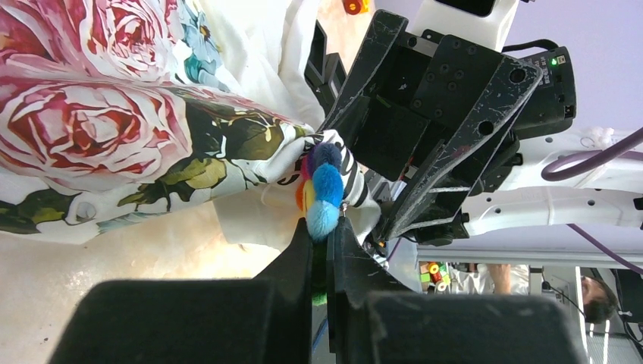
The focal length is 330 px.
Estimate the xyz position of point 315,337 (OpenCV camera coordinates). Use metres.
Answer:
(-0.012, 0.163, 0.343)

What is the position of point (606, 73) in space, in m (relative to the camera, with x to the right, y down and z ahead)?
(0.541, -0.210, 0.628)

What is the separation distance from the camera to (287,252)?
103mm

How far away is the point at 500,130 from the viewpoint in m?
0.19

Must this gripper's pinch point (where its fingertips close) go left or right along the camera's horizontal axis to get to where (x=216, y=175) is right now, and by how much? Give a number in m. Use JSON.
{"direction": "left", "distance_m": 0.041}

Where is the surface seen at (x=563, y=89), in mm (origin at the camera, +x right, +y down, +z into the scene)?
(172, -68, 235)

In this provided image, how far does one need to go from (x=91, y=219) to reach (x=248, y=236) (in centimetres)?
9.3

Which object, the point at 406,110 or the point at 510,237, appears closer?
the point at 406,110

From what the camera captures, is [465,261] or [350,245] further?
[465,261]

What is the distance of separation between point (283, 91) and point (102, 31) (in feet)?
0.49

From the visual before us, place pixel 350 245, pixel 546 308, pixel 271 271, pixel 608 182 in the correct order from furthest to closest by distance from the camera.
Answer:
pixel 608 182
pixel 350 245
pixel 271 271
pixel 546 308

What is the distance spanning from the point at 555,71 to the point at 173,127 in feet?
0.85

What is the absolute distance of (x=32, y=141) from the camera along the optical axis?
8.5cm

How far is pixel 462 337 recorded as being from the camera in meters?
0.03

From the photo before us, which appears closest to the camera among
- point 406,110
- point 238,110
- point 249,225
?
point 238,110

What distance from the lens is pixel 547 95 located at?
24.0 cm

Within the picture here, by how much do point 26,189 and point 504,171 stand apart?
34.8cm

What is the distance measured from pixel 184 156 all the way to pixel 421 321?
0.326 feet

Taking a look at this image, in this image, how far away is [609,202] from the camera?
37.8 cm

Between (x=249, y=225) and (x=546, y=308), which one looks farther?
(x=249, y=225)

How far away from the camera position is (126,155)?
9.8 centimetres

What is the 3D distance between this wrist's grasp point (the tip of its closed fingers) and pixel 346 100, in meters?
0.08

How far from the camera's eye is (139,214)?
117 millimetres

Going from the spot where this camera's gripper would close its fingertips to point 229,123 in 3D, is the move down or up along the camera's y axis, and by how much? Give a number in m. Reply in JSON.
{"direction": "up", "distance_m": 0.042}

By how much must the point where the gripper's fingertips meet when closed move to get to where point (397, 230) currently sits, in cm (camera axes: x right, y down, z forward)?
(3.6, 0.6, 1.9)

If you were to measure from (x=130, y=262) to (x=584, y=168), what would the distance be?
0.38m

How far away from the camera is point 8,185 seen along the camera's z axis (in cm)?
9.0
